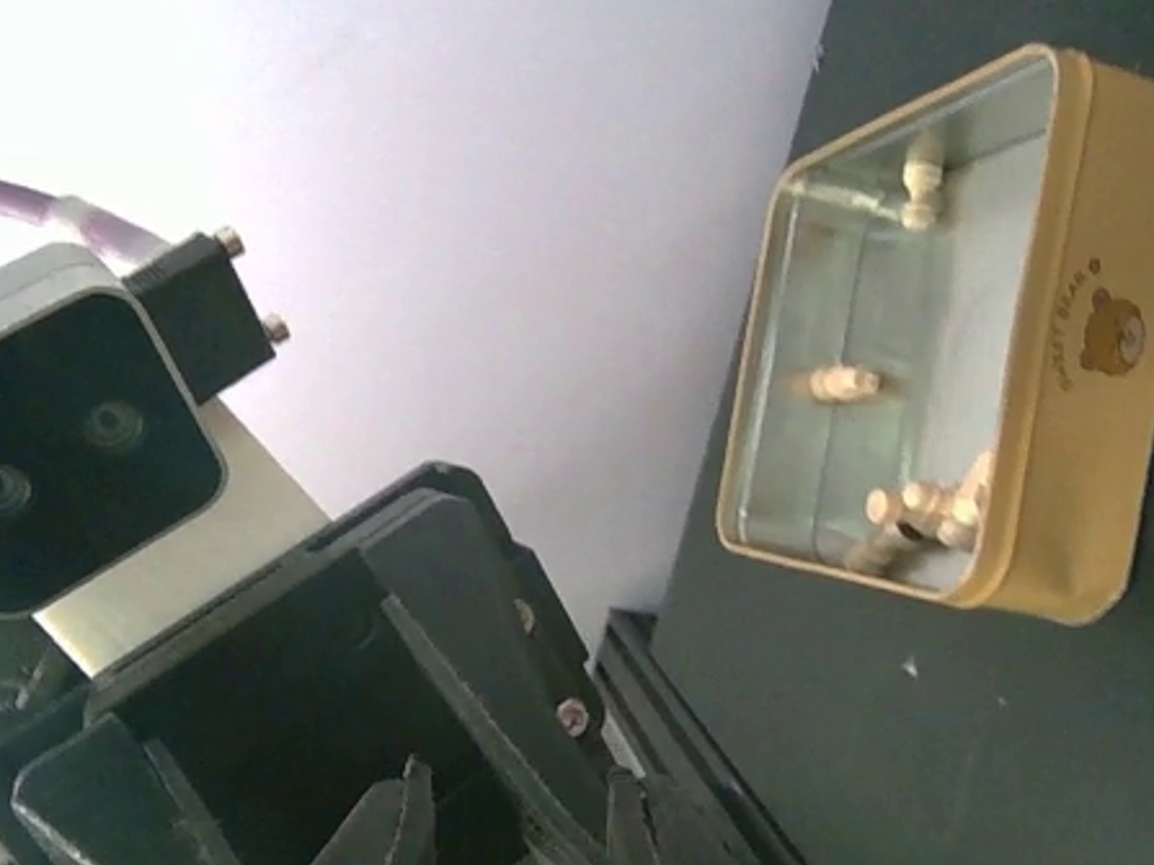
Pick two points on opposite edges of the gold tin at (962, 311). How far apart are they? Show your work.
Actual size ≈ 20.1 cm
Opposite edges: (912, 596), (1008, 57)
Size in the image = √((1008 - 912)² + (596 - 57)²) = 547 px
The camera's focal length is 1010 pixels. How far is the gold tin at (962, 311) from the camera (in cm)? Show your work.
Depth = focal length × actual size / size in the image = 1010 × 20.1 / 547 = 37.1 cm
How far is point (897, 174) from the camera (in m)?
0.44
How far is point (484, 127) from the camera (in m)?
0.64
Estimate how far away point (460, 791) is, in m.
0.16
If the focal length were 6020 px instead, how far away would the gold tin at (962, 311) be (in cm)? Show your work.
Depth = focal length × actual size / size in the image = 6020 × 20.1 / 547 = 221.2 cm
